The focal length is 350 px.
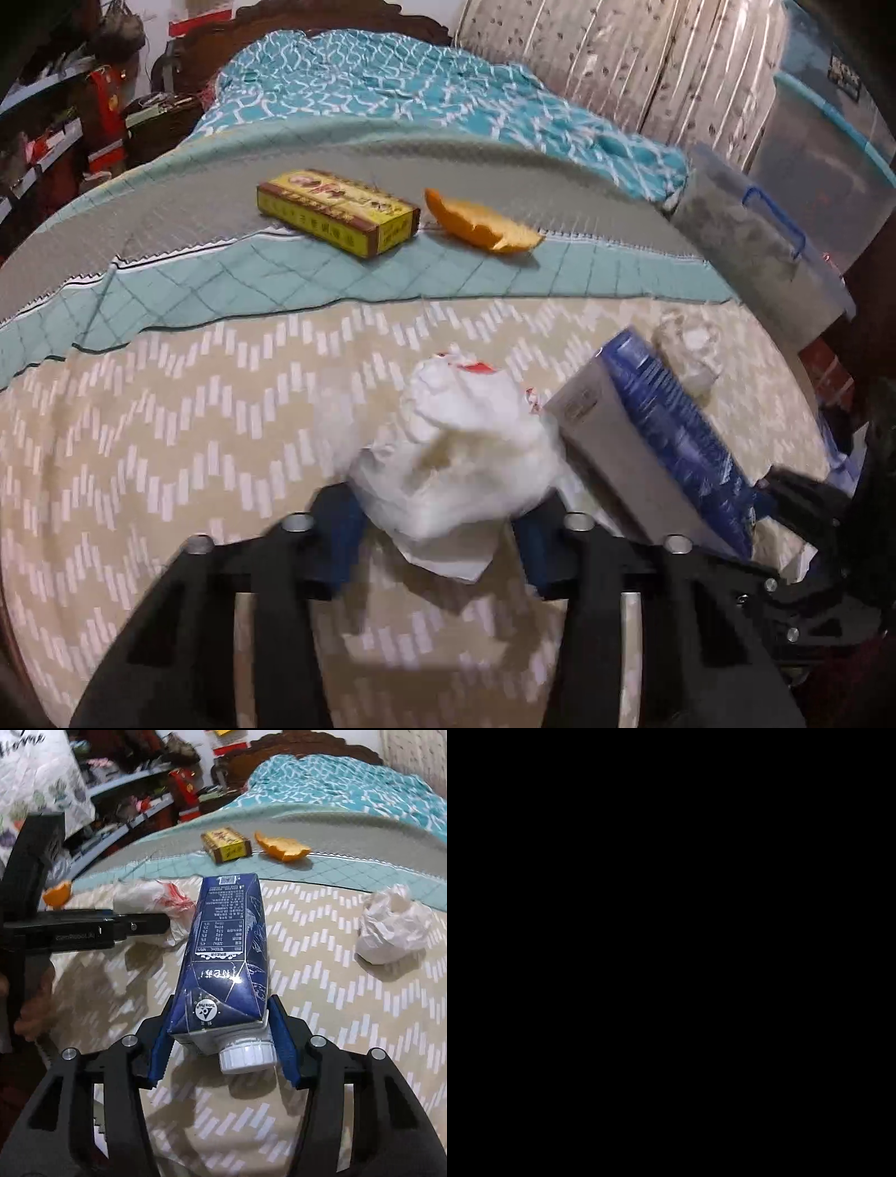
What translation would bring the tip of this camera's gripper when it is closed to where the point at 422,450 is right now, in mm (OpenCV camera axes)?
(-4, -15, -42)

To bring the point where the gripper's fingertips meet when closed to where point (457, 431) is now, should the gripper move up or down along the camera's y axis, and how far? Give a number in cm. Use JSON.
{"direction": "up", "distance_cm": 2.0}

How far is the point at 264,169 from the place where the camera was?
0.296 meters

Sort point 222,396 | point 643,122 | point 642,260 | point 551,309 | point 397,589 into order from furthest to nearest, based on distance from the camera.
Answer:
point 643,122, point 642,260, point 551,309, point 222,396, point 397,589

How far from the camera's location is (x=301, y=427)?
0.453 ft

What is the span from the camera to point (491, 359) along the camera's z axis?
7.22 inches

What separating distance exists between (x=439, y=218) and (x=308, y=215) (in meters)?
0.098

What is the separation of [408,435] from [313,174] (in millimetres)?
255

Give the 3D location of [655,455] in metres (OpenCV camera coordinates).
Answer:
(0.091, 0.033, 0.121)

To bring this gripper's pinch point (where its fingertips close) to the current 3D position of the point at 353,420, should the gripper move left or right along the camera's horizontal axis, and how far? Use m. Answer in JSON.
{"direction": "left", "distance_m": 0.037}

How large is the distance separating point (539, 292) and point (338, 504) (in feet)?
0.655

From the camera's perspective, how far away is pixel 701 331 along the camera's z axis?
0.193 m

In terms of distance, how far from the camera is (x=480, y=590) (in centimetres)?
11.4

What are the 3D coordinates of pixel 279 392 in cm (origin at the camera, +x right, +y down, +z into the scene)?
(-7.2, 0.7, 14.5)

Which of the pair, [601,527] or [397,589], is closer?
[601,527]

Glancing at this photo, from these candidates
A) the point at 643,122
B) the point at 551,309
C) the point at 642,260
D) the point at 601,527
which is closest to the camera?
the point at 601,527

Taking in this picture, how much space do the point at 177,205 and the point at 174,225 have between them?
0.048 m

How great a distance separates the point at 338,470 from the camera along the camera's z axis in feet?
0.430

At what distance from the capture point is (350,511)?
0.292ft

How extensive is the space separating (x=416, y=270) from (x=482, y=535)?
171 millimetres

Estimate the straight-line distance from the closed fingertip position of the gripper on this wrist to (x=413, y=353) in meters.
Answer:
0.064

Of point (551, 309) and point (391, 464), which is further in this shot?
point (551, 309)

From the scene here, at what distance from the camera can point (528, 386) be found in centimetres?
17.8

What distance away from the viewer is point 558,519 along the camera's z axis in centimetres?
8.2

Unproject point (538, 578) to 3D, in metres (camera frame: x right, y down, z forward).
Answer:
(0.023, 0.048, 0.069)

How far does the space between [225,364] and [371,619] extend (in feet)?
0.434

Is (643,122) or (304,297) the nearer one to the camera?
(304,297)
